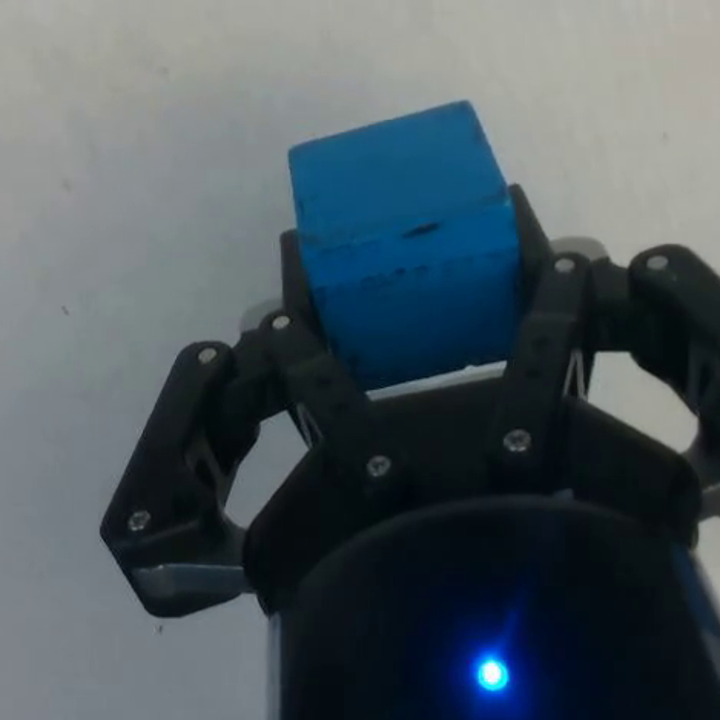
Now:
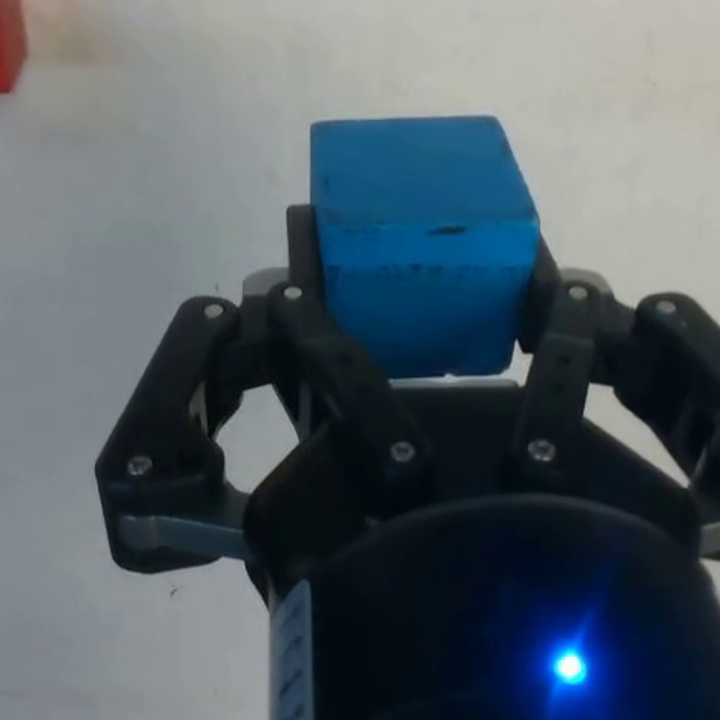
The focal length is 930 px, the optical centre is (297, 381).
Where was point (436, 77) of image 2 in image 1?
[180, 34]
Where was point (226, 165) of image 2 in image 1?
[14, 179]
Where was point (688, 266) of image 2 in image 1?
[558, 170]
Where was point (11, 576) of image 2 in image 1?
out of view
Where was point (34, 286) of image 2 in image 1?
out of view
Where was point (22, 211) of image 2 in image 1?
out of view
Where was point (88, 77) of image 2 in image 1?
out of view
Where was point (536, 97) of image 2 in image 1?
[296, 27]
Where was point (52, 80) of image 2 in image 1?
out of view
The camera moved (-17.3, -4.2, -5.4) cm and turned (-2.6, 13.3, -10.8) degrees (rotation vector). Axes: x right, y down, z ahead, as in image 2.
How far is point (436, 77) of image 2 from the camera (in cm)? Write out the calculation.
In image 1: (180, 34)
Lens distortion: small
With the camera's turn undone = (180, 34) rotated by (2.6, -13.3, 10.8) degrees = (25, -72)
Shift in x = 25 - 436 = -411 px
Pixels from centre = 25 - 297 = -272 px
Depth = (focal length * move right - pixels from centre * move ahead) / shift = (930 * (-17.3) - (-272) * (-5.4)) / (-411) = (-16089 - 1468.8) / (-411) = -17557.8 / (-411) = 42.7 cm
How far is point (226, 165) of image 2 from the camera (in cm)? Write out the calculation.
In image 1: (14, 179)
Lens distortion: small
With the camera's turn undone = (14, 179) rotated by (2.6, -13.3, 10.8) degrees = (-194, 34)
Shift in x = -194 - 226 = -420 px
Pixels from centre = -194 - 297 = -491 px
Depth = (focal length * move right - pixels from centre * move ahead) / shift = (930 * (-17.3) - (-491) * (-5.4)) / (-420) = (-16089 - 2651.4) / (-420) = -18740.4 / (-420) = 44.6 cm
